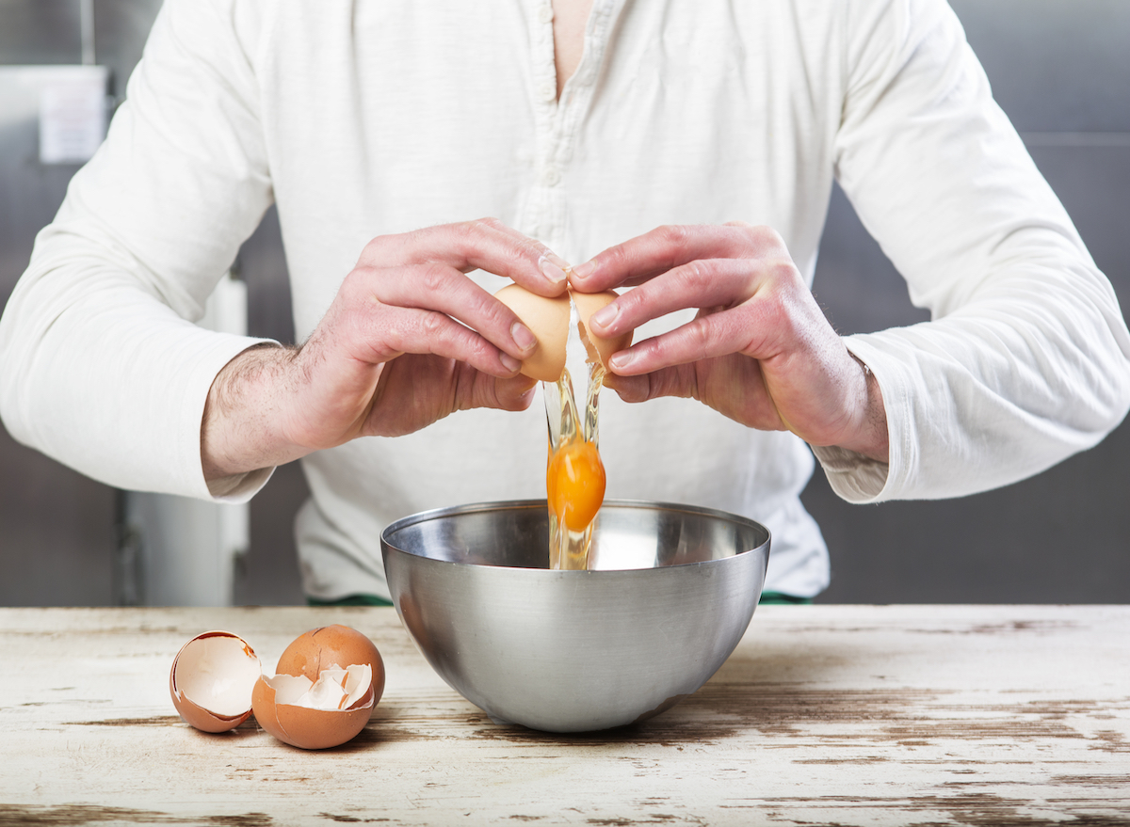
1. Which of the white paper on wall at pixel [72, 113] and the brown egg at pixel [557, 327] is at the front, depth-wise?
The brown egg.
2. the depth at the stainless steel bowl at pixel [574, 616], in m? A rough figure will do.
0.67 m.
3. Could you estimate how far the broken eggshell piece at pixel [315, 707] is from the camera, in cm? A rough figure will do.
70 cm.
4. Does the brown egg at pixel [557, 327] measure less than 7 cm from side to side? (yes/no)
Yes.
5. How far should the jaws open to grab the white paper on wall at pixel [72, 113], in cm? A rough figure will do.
7 cm.
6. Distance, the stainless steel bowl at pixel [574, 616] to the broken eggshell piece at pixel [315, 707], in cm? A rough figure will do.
13 cm.
